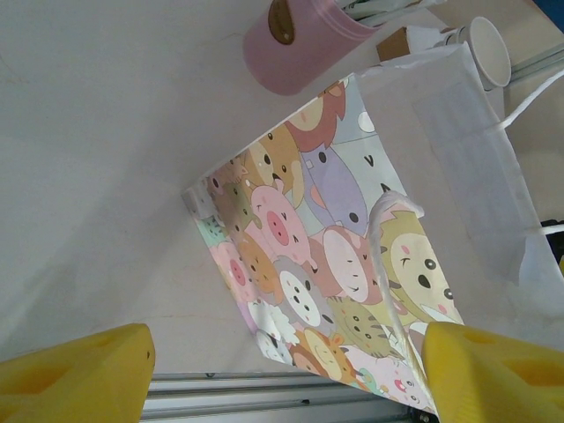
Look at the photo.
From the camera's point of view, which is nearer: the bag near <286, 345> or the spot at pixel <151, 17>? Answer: bag near <286, 345>
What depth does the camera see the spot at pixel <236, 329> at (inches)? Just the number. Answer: 15.1
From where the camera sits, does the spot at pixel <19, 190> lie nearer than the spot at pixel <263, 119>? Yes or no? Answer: yes
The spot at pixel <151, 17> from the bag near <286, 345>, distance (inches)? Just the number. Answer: 15.2
